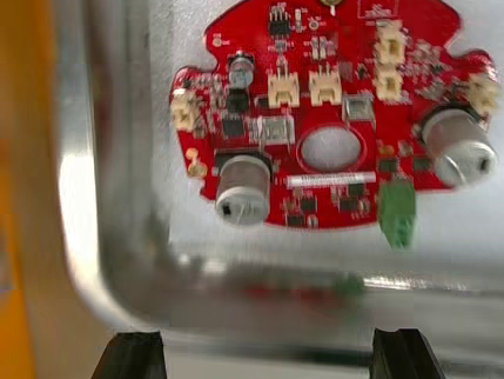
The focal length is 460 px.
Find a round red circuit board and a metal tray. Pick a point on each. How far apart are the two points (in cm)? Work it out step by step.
Round red circuit board: pixel (330, 115), depth: about 13.1 cm
Metal tray: pixel (88, 234), depth: about 13.6 cm
Difference across the image: about 7.9 cm
Depth difference = 13.6 - 13.1 = 0.5 cm
Straight-line distance = sqrt(difference across the image^2 + depth difference^2) = sqrt(7.9^2 + 0.5^2) = 7.9 cm
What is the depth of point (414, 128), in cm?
13.3
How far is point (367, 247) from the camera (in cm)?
16.6
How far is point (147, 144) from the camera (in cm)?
14.5
